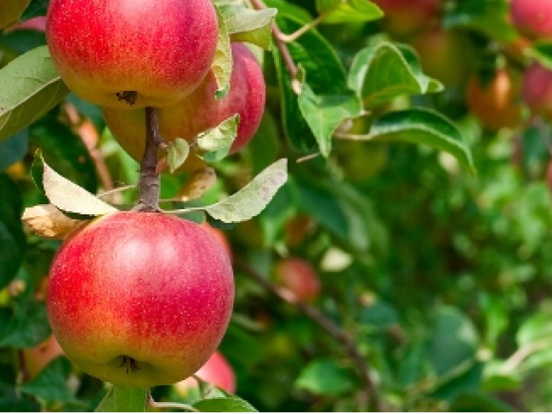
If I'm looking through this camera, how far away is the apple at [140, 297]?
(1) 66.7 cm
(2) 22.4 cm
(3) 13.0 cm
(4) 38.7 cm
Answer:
1
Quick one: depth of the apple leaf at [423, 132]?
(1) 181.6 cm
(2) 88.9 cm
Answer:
2
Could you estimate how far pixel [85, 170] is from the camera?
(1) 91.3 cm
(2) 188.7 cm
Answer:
1
